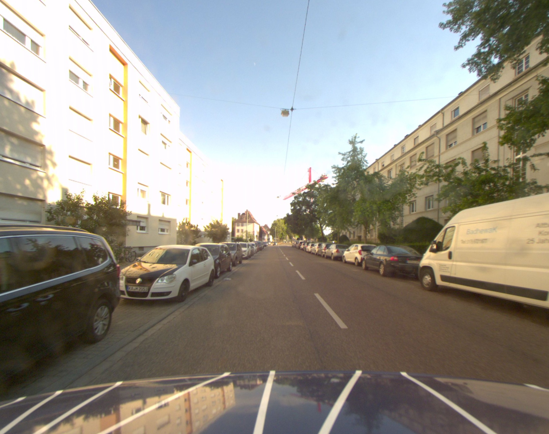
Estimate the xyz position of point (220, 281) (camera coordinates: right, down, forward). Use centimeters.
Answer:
(-232, 278, 1075)

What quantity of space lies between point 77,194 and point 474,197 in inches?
865

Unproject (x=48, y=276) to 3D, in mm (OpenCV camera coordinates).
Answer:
(-2948, 774, 3235)

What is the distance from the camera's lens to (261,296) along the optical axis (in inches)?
303

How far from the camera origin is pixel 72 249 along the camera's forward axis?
11.7 ft

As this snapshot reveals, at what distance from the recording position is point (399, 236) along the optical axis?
24.3m

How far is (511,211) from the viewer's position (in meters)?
5.39

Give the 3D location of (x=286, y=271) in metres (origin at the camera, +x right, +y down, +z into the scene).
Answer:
(0.65, 2.98, 13.48)

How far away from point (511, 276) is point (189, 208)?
38.1m

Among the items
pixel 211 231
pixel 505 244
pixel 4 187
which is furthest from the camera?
pixel 211 231

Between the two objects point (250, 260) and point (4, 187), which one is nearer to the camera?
point (4, 187)

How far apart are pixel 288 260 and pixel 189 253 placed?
563 inches

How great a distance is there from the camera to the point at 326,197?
28.6 m

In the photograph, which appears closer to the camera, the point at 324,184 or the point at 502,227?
the point at 502,227

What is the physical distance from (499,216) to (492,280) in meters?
1.41

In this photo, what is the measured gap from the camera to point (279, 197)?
4663 centimetres

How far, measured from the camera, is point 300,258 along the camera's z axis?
23201 mm

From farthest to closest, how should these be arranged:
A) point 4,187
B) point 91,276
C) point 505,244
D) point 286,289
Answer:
point 4,187, point 286,289, point 505,244, point 91,276

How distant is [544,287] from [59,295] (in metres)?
7.48

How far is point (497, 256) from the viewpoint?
5.43 m

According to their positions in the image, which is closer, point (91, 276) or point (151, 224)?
point (91, 276)

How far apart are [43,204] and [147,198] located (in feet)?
31.8

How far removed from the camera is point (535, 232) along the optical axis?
15.6ft
